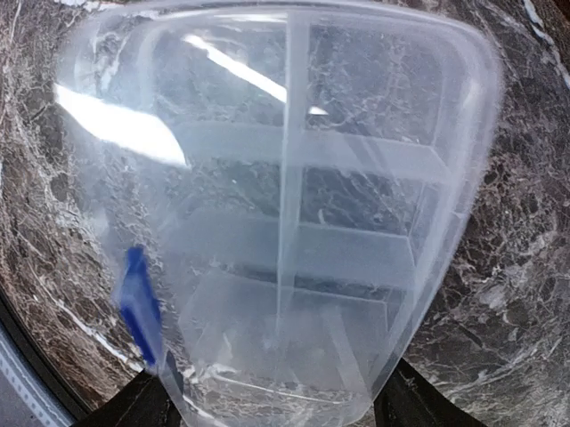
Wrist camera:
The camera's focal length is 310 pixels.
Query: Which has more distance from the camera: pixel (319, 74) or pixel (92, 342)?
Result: pixel (92, 342)
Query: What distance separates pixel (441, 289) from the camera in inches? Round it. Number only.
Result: 4
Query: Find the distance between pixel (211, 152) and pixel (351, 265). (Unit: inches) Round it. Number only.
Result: 3
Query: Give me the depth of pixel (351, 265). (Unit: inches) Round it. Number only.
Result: 4
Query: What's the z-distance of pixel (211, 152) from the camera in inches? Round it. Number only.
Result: 4
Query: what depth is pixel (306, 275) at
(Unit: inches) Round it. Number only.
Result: 4
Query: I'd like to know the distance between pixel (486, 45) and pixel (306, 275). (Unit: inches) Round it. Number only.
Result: 4
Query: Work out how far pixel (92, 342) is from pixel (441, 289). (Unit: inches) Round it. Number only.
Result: 7
